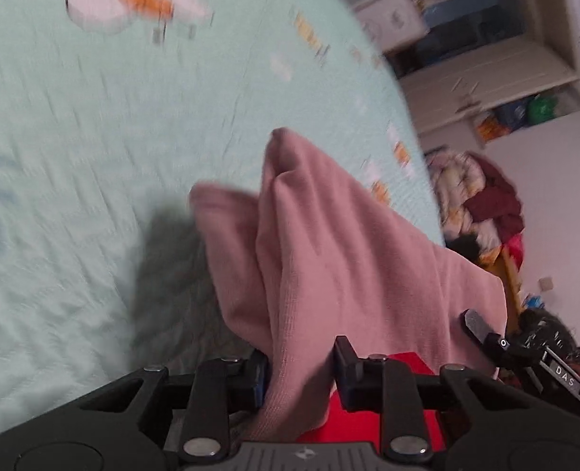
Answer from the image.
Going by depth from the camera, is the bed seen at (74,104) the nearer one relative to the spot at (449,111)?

yes

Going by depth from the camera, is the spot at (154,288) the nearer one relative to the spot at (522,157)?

yes

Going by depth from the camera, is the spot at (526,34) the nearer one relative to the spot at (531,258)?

no

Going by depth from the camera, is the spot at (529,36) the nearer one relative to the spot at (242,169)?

no

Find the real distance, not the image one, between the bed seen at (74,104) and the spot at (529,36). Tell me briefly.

3.66 m or so.

